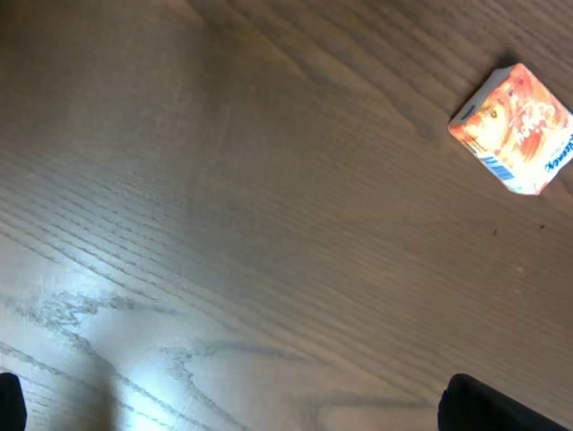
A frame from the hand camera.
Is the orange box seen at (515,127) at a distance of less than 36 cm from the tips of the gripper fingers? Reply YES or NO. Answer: YES
